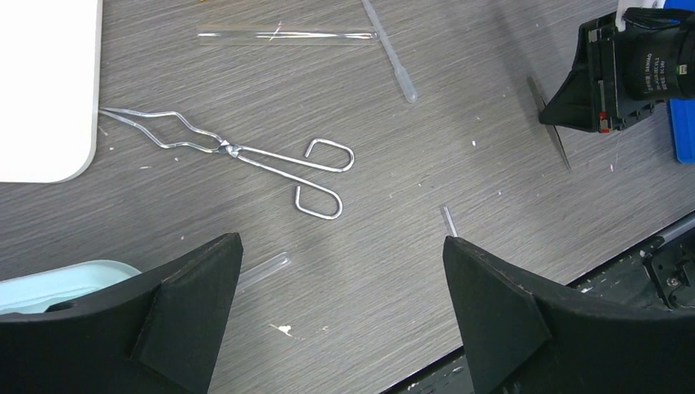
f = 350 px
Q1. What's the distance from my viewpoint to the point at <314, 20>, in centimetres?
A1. Maybe 36.5 centimetres.

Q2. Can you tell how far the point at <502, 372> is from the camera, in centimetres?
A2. 9.2 centimetres.

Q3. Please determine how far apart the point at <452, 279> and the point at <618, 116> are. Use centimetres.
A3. Approximately 27.9 centimetres.

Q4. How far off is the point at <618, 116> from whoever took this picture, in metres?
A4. Roughly 0.305 metres.

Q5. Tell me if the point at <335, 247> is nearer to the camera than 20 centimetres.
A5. no

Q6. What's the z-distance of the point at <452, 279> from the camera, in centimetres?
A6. About 13.5 centimetres from the camera.

